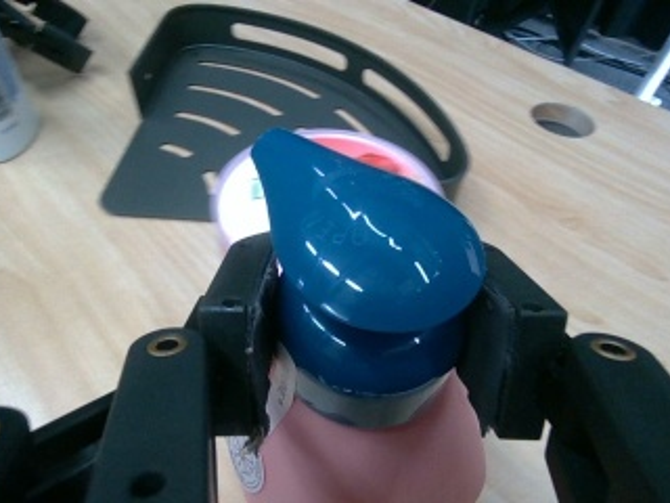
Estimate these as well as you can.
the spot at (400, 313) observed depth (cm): 7
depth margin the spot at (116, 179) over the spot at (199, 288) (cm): 5
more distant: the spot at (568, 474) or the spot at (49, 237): spot at (49, 237)
